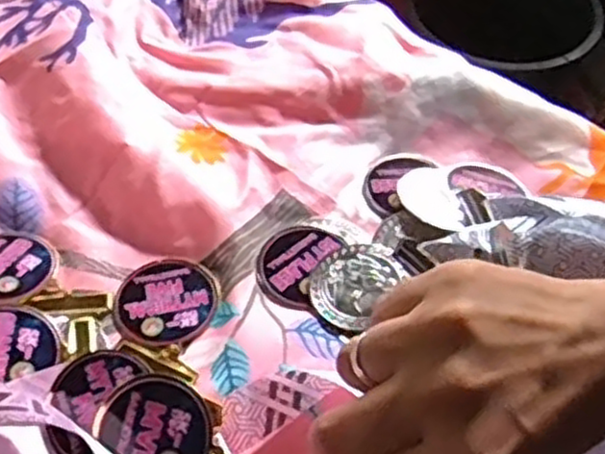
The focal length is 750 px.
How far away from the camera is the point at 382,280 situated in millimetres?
373

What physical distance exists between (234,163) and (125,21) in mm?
142

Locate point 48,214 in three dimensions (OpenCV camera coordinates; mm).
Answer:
(-135, -6, 401)

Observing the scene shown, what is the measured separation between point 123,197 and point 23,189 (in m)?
0.057

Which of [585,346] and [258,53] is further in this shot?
[258,53]

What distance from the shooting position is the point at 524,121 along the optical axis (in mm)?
447

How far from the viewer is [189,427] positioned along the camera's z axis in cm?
31.6

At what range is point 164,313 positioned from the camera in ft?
1.201

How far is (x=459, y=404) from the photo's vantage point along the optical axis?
228 mm

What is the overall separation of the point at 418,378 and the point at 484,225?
16.1cm

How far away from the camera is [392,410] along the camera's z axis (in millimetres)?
237

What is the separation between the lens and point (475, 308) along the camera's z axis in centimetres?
23.7

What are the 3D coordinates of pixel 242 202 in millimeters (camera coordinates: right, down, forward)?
(-32, -13, 403)

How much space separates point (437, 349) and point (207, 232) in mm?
184

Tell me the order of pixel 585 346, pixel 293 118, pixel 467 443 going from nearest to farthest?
pixel 467 443 → pixel 585 346 → pixel 293 118

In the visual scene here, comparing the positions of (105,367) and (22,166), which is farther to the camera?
(22,166)

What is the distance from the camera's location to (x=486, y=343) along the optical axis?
23.3cm

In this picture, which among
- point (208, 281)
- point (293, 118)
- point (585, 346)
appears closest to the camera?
point (585, 346)

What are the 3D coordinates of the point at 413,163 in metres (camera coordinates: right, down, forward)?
(0.065, -0.038, 0.441)

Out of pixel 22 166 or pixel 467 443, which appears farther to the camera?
pixel 22 166

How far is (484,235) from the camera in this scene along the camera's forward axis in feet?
1.218

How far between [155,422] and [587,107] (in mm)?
1250

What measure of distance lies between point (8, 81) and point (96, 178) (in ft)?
0.320
